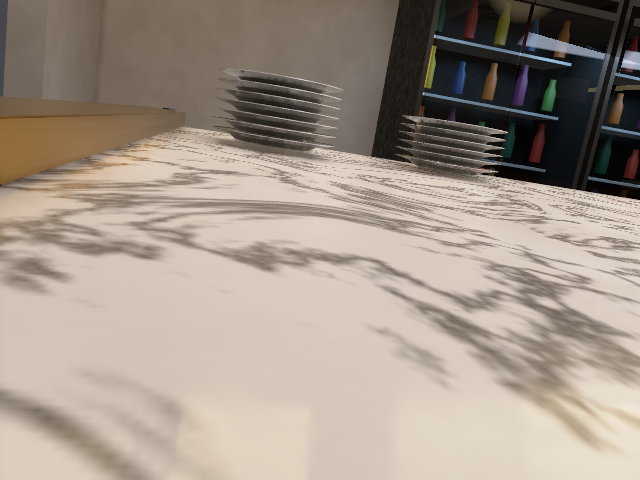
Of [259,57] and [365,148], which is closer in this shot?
[259,57]

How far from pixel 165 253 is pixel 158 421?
13.3cm

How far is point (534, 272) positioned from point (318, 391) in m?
0.234

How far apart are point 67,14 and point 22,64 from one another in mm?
628

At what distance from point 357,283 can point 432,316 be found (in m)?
0.041

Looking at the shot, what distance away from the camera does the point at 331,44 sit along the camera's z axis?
18.033 ft

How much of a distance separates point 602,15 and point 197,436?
531.7cm

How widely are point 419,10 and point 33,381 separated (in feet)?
16.662

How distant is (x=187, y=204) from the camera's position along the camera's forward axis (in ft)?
1.192

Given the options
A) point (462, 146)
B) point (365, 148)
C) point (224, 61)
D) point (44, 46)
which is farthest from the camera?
point (365, 148)

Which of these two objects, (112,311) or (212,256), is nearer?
(112,311)

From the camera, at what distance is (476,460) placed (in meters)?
0.118

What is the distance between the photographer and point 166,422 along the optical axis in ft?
0.369

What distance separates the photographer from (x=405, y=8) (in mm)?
5127

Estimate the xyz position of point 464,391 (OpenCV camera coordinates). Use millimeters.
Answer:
(39, 41, 151)

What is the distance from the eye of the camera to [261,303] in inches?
7.65

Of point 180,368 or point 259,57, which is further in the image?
point 259,57

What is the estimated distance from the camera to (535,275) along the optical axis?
0.324 m

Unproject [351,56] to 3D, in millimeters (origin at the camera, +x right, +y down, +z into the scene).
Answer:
(313, -1821, 5552)

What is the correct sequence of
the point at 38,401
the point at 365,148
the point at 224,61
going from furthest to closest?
the point at 365,148
the point at 224,61
the point at 38,401

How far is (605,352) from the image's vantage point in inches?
8.05

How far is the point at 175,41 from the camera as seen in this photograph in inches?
207.38

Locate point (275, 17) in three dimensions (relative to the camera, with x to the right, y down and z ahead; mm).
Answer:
(-426, -2132, 5360)
